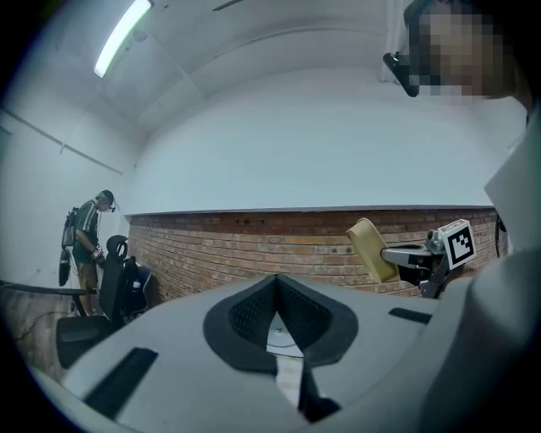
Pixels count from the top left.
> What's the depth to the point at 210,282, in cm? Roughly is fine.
85
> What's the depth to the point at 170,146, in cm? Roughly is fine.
128
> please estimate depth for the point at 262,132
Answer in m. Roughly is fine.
0.87
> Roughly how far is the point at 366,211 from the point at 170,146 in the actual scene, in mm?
2172
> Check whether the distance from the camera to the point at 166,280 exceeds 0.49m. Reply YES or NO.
YES
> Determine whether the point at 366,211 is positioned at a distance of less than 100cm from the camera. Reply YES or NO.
YES
